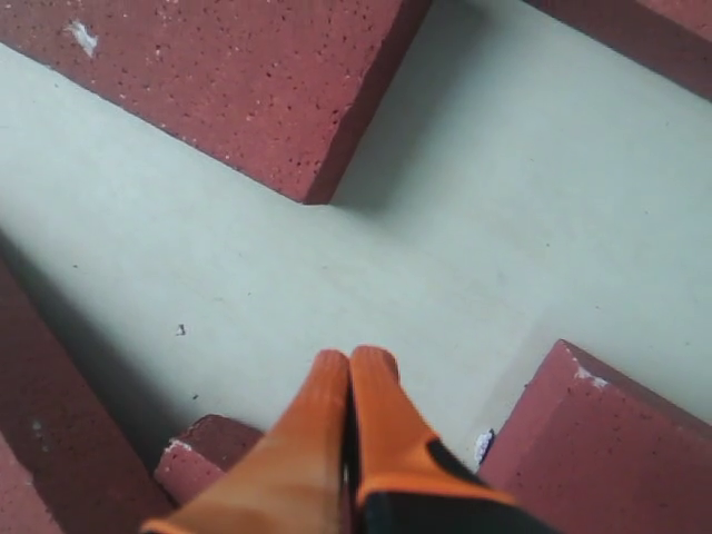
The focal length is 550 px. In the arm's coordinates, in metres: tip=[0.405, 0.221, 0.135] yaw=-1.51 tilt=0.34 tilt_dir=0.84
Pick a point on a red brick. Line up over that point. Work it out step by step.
Red brick: at (72, 477)
Going straight down, the gripper lands at: (423, 276)
Gap right in the image ≈ -0.128 m
Gap up in the image ≈ -0.075 m
Image right, in the arm's axes = (cos(yaw), sin(yaw)) = (cos(-1.51), sin(-1.51)) = (0.061, -0.998)
Image up, in the arm's axes = (-sin(yaw), cos(yaw)) = (0.998, 0.061)
Move = gap right · image right + gap up · image up = -0.128 · (0.061, -0.998) + (-0.075) · (0.998, 0.061) = (-0.083, 0.123) m
Target = tip + move = (0.405, 0.221) + (-0.083, 0.123) = (0.322, 0.344) m
Length of the move = √((-0.083)² + 0.123²) = 0.148 m
Lined up to begin with (within 0.02 m)? 0.148 ≥ 0.02, so no
